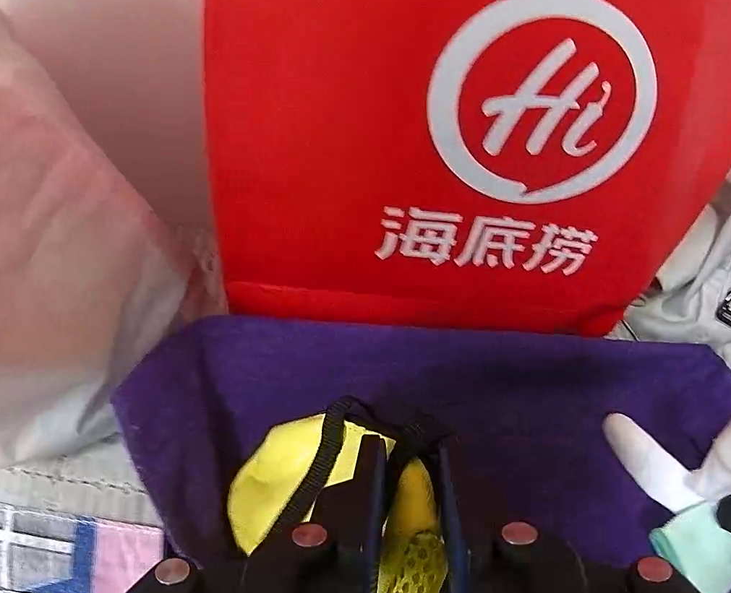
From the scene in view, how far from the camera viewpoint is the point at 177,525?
0.444 ft

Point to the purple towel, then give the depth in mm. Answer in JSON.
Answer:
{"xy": [488, 370], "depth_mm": 216}

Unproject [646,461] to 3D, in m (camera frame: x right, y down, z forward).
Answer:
(0.135, 0.078, 0.173)

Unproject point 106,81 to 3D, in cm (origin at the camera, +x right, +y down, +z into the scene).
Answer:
(-14.9, -12.5, 20.1)

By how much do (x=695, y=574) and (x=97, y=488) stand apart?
0.29 meters

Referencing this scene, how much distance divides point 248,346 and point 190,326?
0.03 meters

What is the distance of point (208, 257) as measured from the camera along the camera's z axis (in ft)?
0.71

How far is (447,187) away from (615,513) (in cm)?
18.8

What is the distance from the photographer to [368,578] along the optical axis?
0.07m

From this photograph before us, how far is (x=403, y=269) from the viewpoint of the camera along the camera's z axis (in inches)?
7.43

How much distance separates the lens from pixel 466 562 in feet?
0.21

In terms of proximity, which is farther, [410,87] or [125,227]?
[125,227]

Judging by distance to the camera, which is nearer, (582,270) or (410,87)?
(410,87)

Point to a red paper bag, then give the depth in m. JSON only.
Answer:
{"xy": [488, 88], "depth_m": 0.128}

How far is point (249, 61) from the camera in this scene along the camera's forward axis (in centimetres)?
11.8

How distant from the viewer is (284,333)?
0.20m

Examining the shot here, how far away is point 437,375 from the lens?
0.21 metres

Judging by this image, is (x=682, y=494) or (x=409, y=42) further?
(x=682, y=494)

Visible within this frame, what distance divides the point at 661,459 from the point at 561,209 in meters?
0.13
